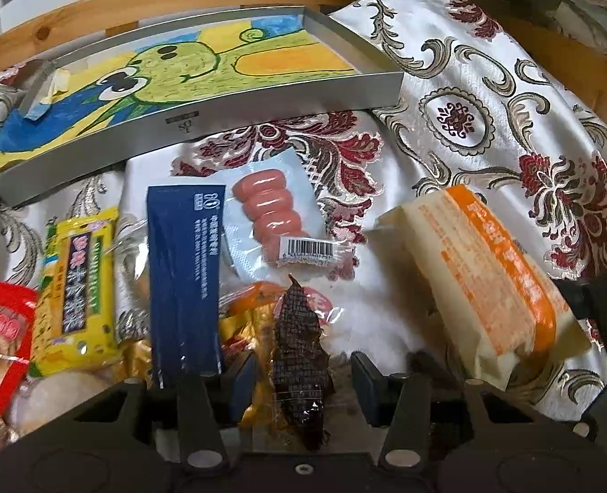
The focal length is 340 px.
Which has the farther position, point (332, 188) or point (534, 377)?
point (332, 188)

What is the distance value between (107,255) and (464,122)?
30.5 cm

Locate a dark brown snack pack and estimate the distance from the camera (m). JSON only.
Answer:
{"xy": [298, 344], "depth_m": 0.144}

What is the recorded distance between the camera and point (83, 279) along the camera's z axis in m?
0.159

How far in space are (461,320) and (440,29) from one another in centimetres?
32.6

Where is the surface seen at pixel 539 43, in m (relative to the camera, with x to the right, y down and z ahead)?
(0.347, -0.316, 0.341)

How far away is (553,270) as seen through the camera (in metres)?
0.194

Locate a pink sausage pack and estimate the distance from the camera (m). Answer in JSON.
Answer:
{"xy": [274, 214], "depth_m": 0.212}

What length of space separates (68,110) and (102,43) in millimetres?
129

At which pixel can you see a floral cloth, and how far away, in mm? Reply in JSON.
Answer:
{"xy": [504, 119], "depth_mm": 243}

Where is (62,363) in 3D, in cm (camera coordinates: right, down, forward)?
(-12.1, 5.5, 12.9)

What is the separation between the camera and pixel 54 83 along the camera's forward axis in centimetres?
29.4

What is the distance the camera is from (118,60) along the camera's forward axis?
0.332 meters

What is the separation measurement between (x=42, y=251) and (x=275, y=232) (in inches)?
7.17

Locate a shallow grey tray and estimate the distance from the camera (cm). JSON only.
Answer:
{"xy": [192, 121], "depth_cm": 22.1}

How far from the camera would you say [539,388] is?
13.6 centimetres

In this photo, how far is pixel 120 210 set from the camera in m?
0.199

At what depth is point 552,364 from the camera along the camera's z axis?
140mm

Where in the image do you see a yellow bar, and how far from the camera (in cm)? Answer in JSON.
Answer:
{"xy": [75, 286], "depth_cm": 15.6}

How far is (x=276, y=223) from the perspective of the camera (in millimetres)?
210

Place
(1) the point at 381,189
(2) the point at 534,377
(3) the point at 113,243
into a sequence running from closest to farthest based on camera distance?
(2) the point at 534,377 < (3) the point at 113,243 < (1) the point at 381,189

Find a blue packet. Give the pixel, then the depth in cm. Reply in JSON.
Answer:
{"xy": [183, 277], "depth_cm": 15.1}

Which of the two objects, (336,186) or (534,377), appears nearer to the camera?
(534,377)
